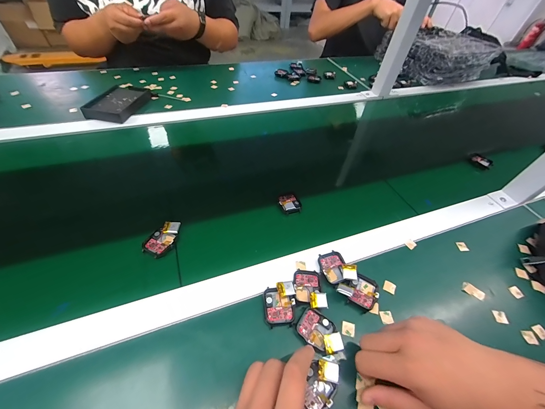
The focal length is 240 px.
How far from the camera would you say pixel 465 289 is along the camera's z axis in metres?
0.343

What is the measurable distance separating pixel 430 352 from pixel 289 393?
0.135m

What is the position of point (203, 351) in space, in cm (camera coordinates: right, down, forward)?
(-19.1, 40.7, 65.8)

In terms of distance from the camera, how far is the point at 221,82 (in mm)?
706

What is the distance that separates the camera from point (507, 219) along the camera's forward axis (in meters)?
0.444

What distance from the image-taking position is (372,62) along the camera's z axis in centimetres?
91.9

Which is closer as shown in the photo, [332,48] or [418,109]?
[418,109]

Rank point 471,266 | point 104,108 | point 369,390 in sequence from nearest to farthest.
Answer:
point 369,390, point 471,266, point 104,108

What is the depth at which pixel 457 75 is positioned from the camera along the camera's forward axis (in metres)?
0.833

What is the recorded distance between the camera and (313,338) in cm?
27.7

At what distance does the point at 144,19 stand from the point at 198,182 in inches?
22.58

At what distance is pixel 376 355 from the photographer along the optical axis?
23.7cm

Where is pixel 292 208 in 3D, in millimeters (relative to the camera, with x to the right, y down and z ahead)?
(34, 7, 410)

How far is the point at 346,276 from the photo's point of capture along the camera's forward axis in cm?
32.1

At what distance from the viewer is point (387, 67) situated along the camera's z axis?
0.686 metres

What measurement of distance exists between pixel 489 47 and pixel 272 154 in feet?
2.779

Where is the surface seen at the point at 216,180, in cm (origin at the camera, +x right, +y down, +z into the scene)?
(-25.6, -10.7, 107.3)

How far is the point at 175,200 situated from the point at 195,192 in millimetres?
93

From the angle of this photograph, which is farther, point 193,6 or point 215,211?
point 215,211

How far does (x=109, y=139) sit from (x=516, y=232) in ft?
2.983

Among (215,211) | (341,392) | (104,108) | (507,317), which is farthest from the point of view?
(215,211)

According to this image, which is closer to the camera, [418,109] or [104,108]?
[104,108]

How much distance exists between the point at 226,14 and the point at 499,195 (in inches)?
38.40
